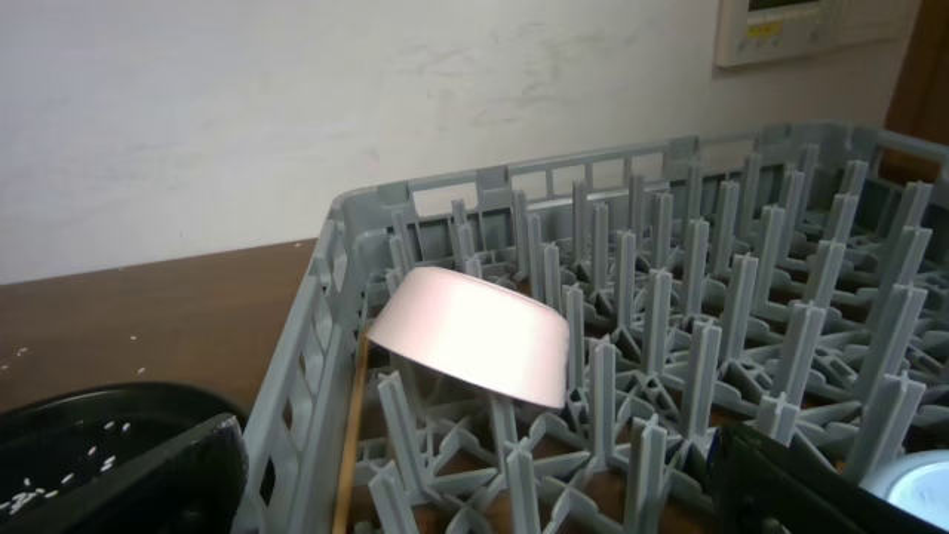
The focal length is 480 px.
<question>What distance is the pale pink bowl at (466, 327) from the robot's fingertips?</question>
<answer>0.141 meters, roughly.</answer>
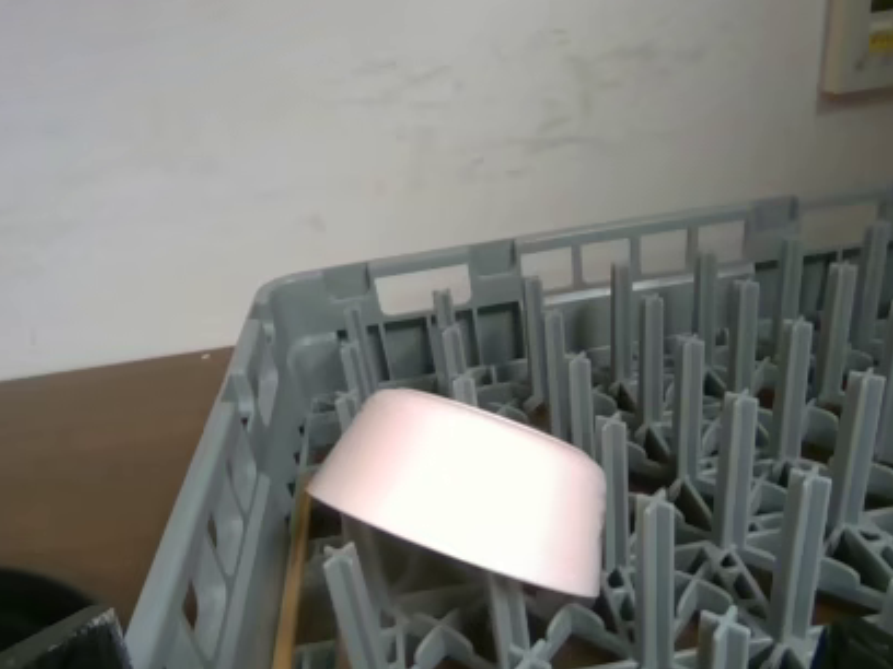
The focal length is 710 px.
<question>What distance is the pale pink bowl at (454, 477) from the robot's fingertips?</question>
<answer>0.141 meters, roughly.</answer>
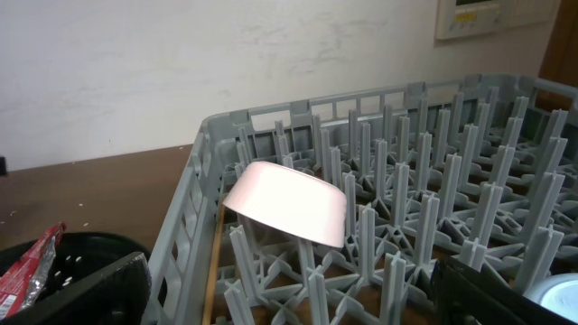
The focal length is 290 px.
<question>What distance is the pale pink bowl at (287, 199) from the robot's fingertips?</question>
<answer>0.140 meters, roughly.</answer>
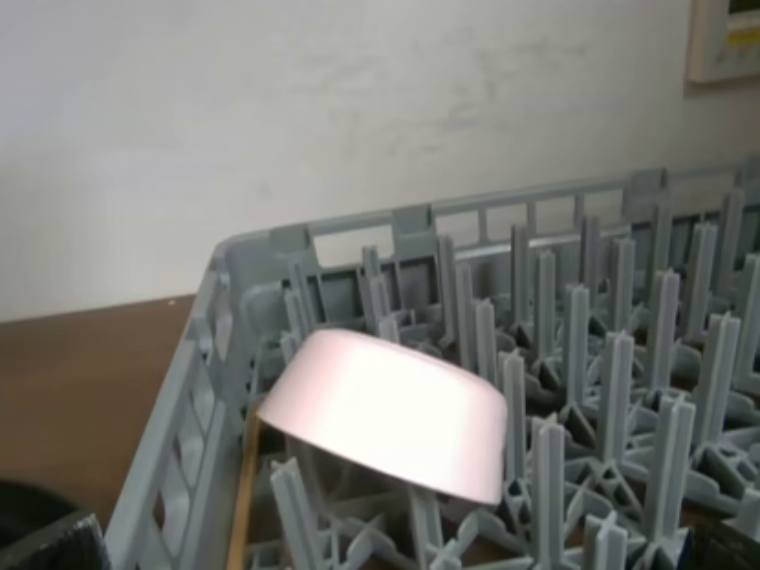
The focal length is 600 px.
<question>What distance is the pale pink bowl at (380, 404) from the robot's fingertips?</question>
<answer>0.141 meters, roughly.</answer>
